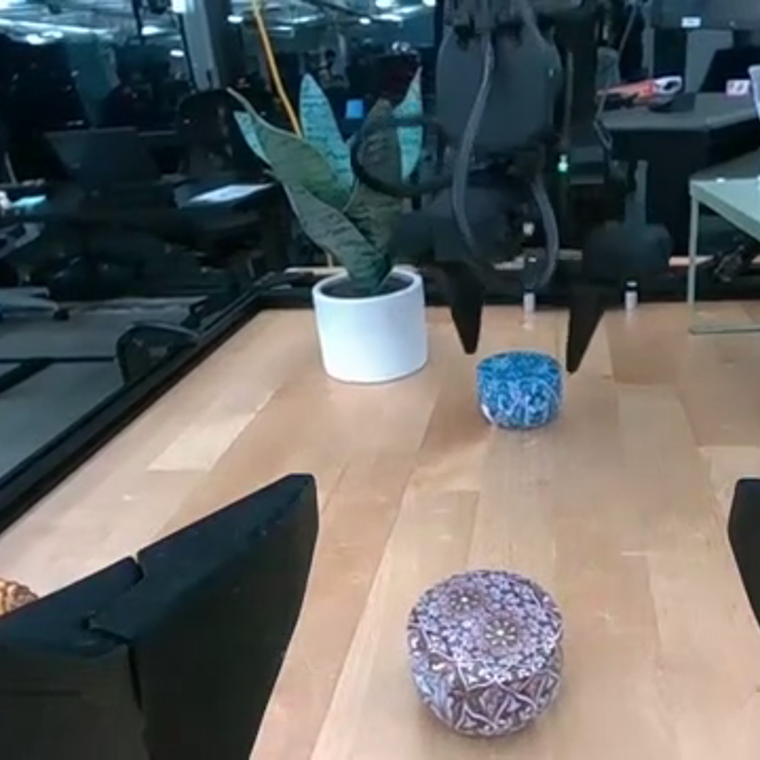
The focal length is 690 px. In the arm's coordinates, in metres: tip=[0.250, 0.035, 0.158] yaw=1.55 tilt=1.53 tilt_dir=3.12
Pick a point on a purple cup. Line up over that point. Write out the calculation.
Purple cup: at (486, 649)
Where the gripper would land: below the image
Gap right in the image ≈ -0.005 m
Gap up in the image ≈ 0.112 m
Image right, in the arm's axes = (cos(yaw), sin(yaw)) = (cos(1.55), sin(1.55)) = (0.021, 1.000)
Image up, in the arm's axes = (-sin(yaw), cos(yaw)) = (-1.000, 0.021)
Move = gap right × image right + gap up × image up = -0.005 × (0.021, 1.000) + 0.112 × (-1.000, 0.021) = (-0.112, -0.003) m
Target = tip + move = (0.250, 0.035) + (-0.112, -0.003) = (0.138, 0.032) m
Length of the move = √((-0.112)² + (-0.003)²) = 0.112 m
Lined up before moving (within 0.02 m)? 0.112 ≥ 0.02, so no
